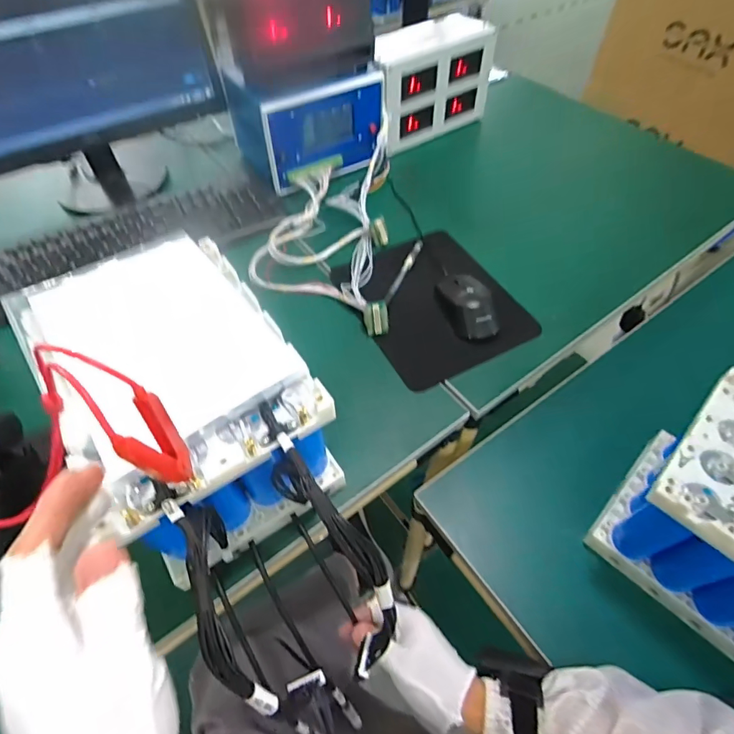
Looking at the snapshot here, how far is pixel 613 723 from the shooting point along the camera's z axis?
0.352 meters

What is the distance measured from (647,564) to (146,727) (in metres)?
0.468

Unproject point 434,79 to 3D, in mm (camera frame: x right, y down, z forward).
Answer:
(115, -488, 763)

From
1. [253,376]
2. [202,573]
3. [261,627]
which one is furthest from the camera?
[261,627]

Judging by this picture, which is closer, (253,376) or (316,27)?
(253,376)

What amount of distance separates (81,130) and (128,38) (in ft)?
0.496

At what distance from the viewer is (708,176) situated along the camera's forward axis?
0.774 meters

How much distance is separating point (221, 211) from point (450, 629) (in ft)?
2.600

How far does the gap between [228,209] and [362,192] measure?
210mm

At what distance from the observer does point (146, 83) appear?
2.212ft

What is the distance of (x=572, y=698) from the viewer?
0.360 metres

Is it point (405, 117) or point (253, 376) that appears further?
point (405, 117)

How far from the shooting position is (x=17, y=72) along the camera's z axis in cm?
58.9

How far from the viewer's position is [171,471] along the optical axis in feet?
0.868

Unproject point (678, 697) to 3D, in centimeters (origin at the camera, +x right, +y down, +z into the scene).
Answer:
(26.1, 27.7, 37.7)

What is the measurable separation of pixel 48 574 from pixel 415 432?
0.382 meters

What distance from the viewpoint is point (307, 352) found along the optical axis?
23.08 inches

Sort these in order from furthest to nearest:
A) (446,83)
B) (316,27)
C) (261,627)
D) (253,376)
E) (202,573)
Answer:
(446,83), (316,27), (261,627), (253,376), (202,573)

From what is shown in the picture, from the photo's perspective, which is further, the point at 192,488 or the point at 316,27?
the point at 316,27

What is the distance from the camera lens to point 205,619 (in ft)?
0.888

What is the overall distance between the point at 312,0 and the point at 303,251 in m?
0.326

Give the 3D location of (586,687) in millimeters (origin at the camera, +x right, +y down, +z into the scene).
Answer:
(183, 268, 375)

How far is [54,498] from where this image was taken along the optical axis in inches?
8.35
